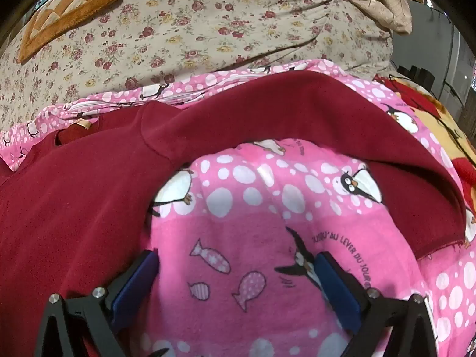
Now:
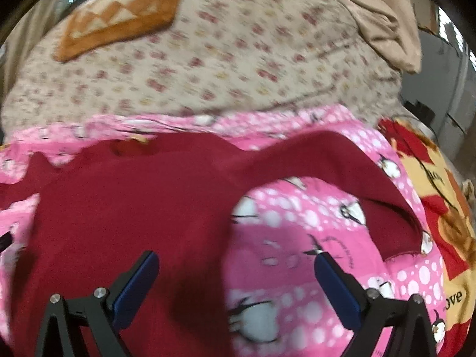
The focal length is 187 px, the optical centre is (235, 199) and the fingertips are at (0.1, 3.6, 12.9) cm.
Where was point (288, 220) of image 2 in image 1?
[246, 203]
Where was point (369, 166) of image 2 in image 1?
[378, 116]
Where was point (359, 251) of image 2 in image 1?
[381, 249]
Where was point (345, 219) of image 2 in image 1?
[352, 196]
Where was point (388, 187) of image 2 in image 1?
[410, 144]
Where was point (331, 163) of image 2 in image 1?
[320, 116]
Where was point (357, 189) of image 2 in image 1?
[364, 149]
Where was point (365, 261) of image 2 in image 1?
[391, 266]
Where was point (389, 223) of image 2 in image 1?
[418, 198]
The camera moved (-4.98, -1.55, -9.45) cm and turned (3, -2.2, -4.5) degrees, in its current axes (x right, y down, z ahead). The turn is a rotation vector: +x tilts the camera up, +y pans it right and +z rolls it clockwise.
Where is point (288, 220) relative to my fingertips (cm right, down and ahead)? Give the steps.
Same point in image 1: (246, 203)
Lens distortion: small
Without the rotation = (246, 203) rotated by (-3, 2.2, 4.5) degrees = (253, 214)
Shift in x = 253 - 288 = -35 px
Pixels from centre = 253 - 235 = 18 px
Depth = (focal length * move right - pixels from centre * move ahead) / shift = (187 * (-4.98) - 18 * (-9.45)) / (-35) = (-931.26 - (-170.1)) / (-35) = -761.16 / (-35) = 21.7 cm
Right of the camera ~ 6.3 cm
Down from the camera ~ 2.5 cm
Offset = (right, down, depth) - fingertips = (6.3, 2.5, 21.7) - (0.1, 3.6, 12.9) = (6.2, -1.1, 8.8) cm
Would closing now pinch that exact spot? no
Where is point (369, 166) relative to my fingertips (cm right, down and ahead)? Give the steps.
Same point in image 1: (378, 116)
Lens distortion: too large to triangulate
Depth ~ 22.5 cm
Right of the camera ~ 20.1 cm
Down from the camera ~ -4.9 cm
Offset = (right, down, depth) - fingertips = (20.1, -4.9, 22.5) - (0.1, 3.6, 12.9) = (20.0, -8.5, 9.6) cm
Would closing now pinch that exact spot? no
